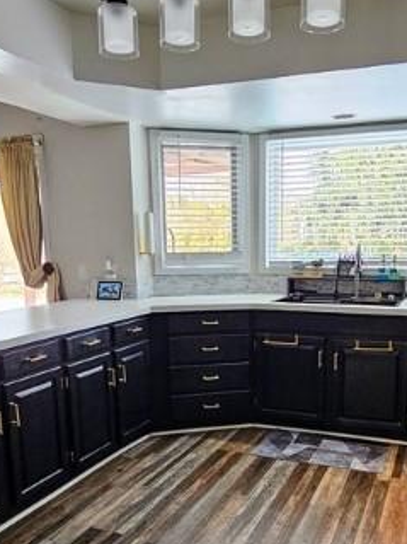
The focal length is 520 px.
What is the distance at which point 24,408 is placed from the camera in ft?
8.82

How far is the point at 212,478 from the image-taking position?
3018mm

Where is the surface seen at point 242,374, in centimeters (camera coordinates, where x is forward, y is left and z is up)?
(380, -31, -78)

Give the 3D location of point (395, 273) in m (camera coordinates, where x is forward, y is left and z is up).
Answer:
(3.87, -1.47, -0.04)

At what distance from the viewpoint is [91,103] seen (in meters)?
3.51

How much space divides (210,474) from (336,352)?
1.21m

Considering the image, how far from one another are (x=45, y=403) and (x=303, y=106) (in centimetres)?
246

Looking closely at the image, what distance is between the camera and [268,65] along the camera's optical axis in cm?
306

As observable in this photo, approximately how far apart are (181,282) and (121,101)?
1.41m

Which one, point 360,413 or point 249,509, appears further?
point 360,413

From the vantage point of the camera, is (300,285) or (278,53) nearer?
(278,53)

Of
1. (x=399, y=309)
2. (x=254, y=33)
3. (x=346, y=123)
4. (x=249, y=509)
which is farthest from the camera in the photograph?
(x=346, y=123)

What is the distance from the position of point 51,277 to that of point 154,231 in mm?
889

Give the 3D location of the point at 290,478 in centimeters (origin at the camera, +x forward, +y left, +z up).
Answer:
(298, -53, -125)

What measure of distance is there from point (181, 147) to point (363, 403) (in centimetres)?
240

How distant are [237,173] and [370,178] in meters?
1.05

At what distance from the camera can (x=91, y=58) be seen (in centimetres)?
322

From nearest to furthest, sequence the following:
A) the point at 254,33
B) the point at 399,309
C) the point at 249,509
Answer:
the point at 254,33
the point at 249,509
the point at 399,309

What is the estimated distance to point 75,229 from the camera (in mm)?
4210

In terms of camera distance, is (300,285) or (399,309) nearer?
(399,309)

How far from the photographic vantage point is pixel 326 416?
3575 mm

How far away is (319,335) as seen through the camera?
3.58 meters

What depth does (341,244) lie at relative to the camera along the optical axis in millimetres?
4157
